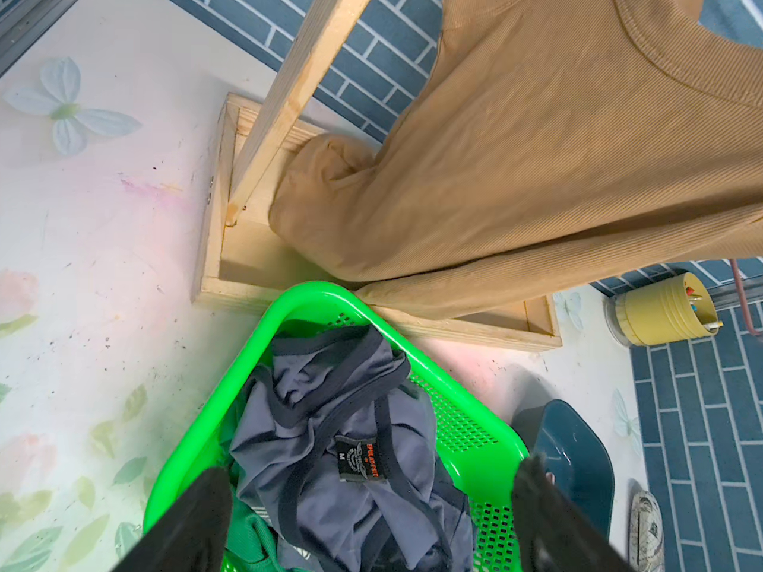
<question>how far is the basket near (x=299, y=295) off the gripper centerline, left or right? Roughly is fine.</question>
<answer>Best guess: 67 millimetres left.</answer>
<question>Approach-axis distance from fingertips to the basket near (x=299, y=295), please. Roughly is fine.</question>
<answer>Estimated 263 millimetres.</answer>
